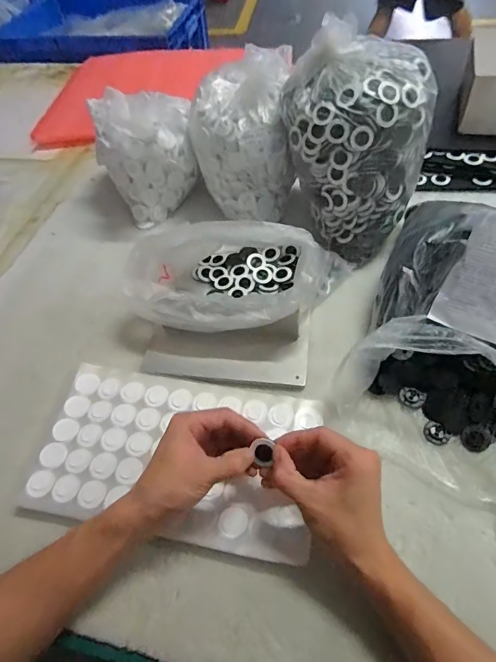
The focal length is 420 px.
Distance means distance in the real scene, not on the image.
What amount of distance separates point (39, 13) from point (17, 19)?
0.258ft

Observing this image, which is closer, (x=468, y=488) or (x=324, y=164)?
(x=468, y=488)

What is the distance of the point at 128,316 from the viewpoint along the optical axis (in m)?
0.564

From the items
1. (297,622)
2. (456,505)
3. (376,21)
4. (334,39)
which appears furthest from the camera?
(376,21)

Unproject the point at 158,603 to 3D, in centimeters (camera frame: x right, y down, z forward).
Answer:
(-7.9, 23.9, 36.7)

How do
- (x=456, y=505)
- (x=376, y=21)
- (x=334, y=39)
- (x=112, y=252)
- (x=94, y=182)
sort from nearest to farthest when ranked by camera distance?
(x=456, y=505)
(x=334, y=39)
(x=112, y=252)
(x=94, y=182)
(x=376, y=21)

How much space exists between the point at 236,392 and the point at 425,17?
2.593 metres

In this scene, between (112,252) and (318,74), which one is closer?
(318,74)

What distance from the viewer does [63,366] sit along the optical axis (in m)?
0.527

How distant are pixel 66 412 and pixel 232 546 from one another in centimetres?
23.3

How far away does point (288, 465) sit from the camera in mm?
342

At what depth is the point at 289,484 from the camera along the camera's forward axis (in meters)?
0.337

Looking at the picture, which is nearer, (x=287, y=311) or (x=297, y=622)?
(x=297, y=622)

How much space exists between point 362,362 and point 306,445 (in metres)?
0.139

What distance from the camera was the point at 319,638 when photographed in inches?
13.52

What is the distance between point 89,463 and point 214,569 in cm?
16.4

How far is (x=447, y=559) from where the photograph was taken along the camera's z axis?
1.257 feet

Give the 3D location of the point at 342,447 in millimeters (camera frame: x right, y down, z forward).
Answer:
(77, 95, 343)

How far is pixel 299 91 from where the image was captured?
1.673 ft

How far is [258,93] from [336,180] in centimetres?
16.9

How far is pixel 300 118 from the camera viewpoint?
51.4 cm

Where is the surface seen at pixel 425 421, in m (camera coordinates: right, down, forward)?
(0.193, 0.098, 0.455)

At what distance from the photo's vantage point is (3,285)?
0.615 meters
